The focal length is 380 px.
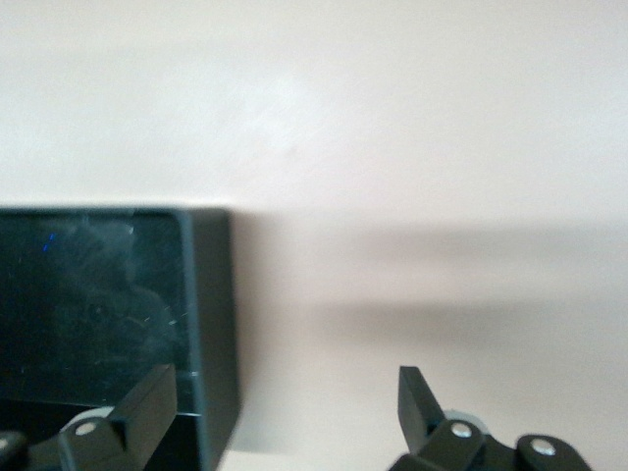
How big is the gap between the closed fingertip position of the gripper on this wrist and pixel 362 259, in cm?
19.1

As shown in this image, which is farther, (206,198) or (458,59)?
(206,198)

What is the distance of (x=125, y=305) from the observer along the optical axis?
37.1 cm

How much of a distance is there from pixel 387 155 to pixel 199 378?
0.752 feet

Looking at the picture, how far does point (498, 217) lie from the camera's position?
0.319 meters

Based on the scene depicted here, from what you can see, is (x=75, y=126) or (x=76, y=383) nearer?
(x=75, y=126)

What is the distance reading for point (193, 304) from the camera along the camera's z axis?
0.256m

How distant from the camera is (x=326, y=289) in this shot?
352mm

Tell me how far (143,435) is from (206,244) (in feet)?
0.572

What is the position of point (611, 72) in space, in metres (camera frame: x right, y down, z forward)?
(0.228, -0.127, 0.291)

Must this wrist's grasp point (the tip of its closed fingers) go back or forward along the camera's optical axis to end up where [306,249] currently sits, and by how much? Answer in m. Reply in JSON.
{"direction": "forward", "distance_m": 0.186}

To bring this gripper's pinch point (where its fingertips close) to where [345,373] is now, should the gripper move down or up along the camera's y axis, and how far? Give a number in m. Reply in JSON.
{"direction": "down", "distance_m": 0.070}

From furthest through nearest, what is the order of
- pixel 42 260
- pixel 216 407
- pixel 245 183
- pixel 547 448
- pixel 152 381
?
1. pixel 42 260
2. pixel 245 183
3. pixel 216 407
4. pixel 152 381
5. pixel 547 448

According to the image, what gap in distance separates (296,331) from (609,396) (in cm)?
28.0

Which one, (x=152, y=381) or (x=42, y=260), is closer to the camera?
(x=152, y=381)

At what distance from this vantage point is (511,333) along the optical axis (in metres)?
0.332

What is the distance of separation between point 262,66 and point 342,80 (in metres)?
0.072

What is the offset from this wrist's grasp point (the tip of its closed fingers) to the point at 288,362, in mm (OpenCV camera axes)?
(-16, 63, 206)

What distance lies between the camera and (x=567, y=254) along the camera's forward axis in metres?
0.315

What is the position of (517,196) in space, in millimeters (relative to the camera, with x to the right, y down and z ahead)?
(168, -34, 315)

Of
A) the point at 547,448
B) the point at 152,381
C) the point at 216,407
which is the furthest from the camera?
the point at 216,407

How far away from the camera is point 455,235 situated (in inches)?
12.88

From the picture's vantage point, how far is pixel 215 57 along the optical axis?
0.336 m

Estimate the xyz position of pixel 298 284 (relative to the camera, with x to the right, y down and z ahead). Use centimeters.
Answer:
(-1.7, 4.4, 35.6)

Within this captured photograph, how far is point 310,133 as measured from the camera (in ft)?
1.093

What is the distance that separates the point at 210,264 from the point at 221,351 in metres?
0.079

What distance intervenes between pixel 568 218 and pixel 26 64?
1.688 ft
